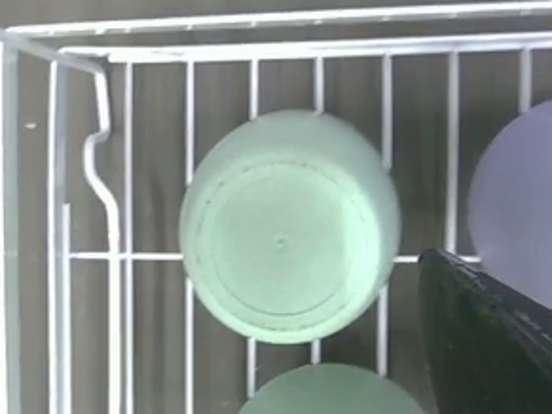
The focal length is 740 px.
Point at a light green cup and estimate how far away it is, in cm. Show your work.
Pixel: (291, 206)
Opposite edges: (181, 226), (399, 226)
Apparent size = 399 - 181 = 218 px
Real size ≈ 5.8 cm
Depth = focal length * real size / apparent size = 740 * 5.8 / 218 = 19.7 cm
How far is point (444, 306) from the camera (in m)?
0.13
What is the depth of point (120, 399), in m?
0.36
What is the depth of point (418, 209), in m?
0.33
